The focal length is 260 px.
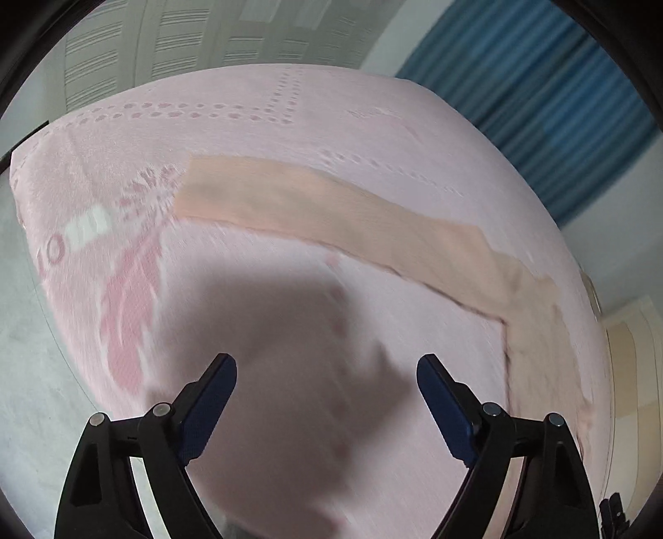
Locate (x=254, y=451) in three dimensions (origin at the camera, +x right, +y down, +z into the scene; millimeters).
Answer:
(-36, 81, 104)

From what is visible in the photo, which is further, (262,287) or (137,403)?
(262,287)

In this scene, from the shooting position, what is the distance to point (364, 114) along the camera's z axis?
1.176 ft

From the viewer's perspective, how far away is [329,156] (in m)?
0.244

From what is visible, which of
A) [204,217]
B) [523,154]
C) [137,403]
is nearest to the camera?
[137,403]

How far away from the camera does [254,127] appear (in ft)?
0.719

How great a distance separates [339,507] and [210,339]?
118 millimetres

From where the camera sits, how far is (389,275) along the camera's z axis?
0.195 meters

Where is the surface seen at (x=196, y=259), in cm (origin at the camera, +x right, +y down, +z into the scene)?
(-7.7, -1.6, 13.7)

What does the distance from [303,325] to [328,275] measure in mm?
41

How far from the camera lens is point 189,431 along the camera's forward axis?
62mm

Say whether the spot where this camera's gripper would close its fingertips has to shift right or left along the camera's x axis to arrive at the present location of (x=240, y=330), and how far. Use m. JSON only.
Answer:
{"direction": "left", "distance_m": 0.046}

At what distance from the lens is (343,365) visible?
14.6 cm

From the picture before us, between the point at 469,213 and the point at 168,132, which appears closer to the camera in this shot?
the point at 168,132

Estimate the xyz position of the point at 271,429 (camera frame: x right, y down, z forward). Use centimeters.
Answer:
(-2.8, 7.2, 11.3)

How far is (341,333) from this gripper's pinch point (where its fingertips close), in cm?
2.7

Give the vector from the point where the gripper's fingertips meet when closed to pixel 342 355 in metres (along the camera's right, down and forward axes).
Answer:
(0.009, 0.006, 0.019)

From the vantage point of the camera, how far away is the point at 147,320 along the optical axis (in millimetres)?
110

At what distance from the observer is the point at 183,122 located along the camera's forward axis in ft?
0.604

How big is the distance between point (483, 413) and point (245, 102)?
0.350m

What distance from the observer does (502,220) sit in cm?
41.8

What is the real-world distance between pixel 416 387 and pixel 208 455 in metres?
0.136

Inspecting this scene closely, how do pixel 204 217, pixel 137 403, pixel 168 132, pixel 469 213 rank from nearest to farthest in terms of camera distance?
1. pixel 137 403
2. pixel 204 217
3. pixel 168 132
4. pixel 469 213

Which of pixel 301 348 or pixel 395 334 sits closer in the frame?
pixel 301 348

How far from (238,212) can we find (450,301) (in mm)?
193

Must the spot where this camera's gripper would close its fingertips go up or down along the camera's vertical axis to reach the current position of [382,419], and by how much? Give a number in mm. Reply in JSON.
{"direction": "down", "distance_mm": 46}

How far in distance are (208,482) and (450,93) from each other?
7.444 feet
